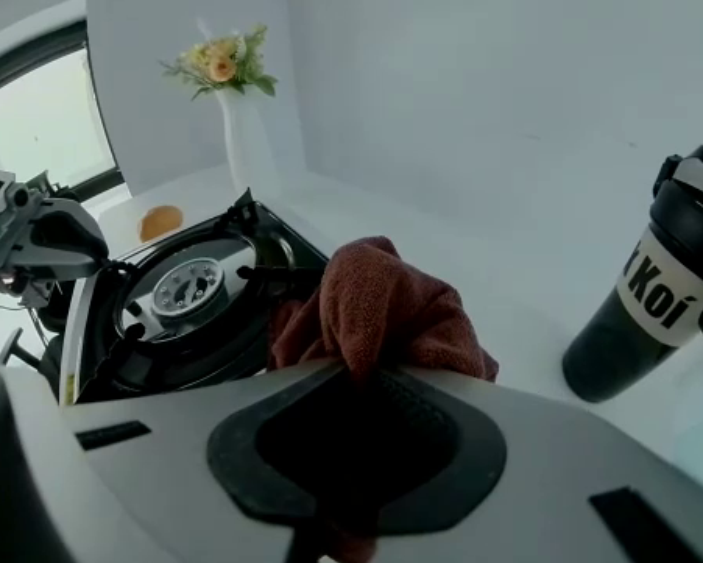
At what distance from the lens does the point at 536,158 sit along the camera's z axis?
0.48m

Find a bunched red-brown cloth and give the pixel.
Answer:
[385, 306]

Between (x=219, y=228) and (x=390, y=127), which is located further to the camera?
(x=390, y=127)

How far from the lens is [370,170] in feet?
3.32

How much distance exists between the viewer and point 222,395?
0.237 feet

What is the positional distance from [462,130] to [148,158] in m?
1.35

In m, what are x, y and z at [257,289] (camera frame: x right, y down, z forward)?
(-0.069, 0.007, 0.170)

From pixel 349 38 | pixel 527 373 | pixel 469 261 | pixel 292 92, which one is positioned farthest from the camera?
pixel 292 92

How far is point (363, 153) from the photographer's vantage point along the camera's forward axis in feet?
3.22

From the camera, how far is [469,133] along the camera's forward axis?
58.2 centimetres

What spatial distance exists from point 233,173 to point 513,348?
0.55 m

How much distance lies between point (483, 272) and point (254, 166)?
17.71 inches

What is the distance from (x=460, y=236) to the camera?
370 mm

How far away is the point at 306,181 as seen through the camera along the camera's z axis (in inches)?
21.23

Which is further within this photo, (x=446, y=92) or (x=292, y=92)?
(x=292, y=92)

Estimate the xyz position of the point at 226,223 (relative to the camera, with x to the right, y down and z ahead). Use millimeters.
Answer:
(-133, -58, 228)

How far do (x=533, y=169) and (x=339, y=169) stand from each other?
956 mm

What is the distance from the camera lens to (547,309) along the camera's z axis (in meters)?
0.24
